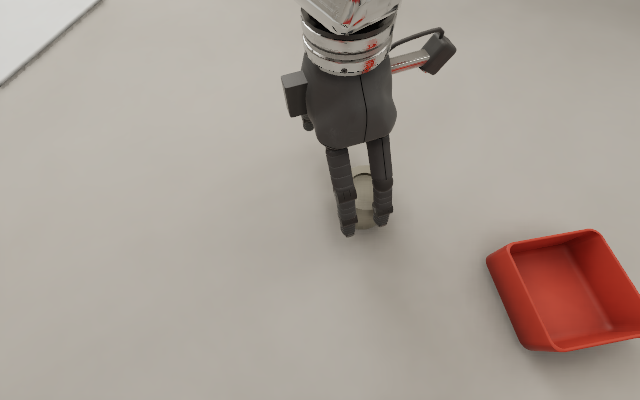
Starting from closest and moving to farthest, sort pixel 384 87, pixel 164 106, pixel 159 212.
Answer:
1. pixel 384 87
2. pixel 159 212
3. pixel 164 106

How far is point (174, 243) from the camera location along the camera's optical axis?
1.183 ft

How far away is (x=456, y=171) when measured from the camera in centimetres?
38.8

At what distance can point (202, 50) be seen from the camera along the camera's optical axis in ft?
1.707

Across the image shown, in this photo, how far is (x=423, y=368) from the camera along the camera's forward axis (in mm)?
290

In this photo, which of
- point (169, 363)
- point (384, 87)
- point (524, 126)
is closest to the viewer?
point (384, 87)

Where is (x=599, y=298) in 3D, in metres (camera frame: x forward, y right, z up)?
(0.303, 0.294, -0.103)

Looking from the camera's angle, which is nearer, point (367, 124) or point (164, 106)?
point (367, 124)

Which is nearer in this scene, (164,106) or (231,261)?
(231,261)

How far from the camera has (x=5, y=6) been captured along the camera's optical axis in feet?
1.953

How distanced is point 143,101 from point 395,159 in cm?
41.2

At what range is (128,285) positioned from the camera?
0.340m

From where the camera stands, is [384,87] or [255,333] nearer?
[384,87]

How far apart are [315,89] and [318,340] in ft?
0.815

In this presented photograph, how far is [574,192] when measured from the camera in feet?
1.203

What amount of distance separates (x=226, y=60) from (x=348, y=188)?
1.288 feet

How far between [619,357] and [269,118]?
0.494 metres

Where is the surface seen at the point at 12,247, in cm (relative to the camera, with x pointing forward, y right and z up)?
(36.8, -39.2, -6.1)

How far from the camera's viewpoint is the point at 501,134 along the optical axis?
41.1 cm

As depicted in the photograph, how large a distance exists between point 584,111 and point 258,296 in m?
0.524

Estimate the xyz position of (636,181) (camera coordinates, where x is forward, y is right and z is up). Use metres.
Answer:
(0.370, 0.405, 0.024)

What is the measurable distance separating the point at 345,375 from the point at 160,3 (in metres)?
0.741

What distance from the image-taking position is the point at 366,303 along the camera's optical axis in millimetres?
320
